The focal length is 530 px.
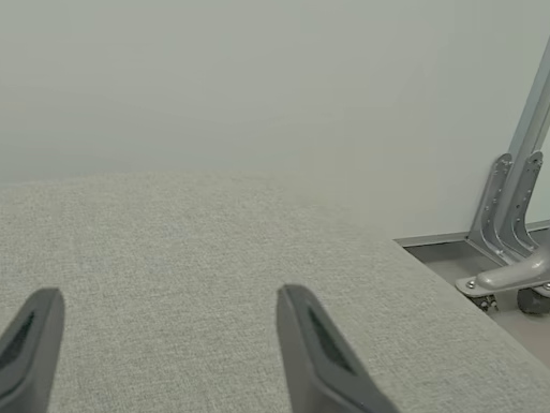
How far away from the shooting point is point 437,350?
30.7cm

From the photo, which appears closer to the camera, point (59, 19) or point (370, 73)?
point (59, 19)

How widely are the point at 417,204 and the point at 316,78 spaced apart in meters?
0.342

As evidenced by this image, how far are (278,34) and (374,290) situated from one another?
0.500 m

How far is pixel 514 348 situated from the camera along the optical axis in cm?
32.3

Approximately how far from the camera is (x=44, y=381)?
80mm

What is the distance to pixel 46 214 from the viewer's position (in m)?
0.377

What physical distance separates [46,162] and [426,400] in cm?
59.7

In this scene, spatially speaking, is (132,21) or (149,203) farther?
(132,21)

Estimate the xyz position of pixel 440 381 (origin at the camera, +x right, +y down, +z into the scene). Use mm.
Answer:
(79, 87, 282)

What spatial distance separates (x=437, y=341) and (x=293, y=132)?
564mm

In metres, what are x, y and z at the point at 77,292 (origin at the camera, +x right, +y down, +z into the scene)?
(-0.114, 0.050, 0.291)

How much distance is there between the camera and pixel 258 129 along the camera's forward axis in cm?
81.3

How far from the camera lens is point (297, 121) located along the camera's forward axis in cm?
83.6

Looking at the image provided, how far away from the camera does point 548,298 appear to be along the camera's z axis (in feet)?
3.285

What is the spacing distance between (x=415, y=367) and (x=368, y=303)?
2.20 inches

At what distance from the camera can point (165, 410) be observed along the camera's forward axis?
0.748 ft

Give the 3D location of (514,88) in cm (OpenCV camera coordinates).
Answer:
(39.1, -19.7, 98.5)

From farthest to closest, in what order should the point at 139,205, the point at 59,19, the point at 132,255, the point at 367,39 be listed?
the point at 367,39
the point at 59,19
the point at 139,205
the point at 132,255

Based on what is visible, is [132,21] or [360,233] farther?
[132,21]

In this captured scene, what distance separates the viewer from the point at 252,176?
50.9cm

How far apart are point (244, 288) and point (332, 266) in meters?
0.073

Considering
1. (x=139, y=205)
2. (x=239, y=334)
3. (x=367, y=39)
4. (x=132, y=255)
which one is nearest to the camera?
(x=239, y=334)
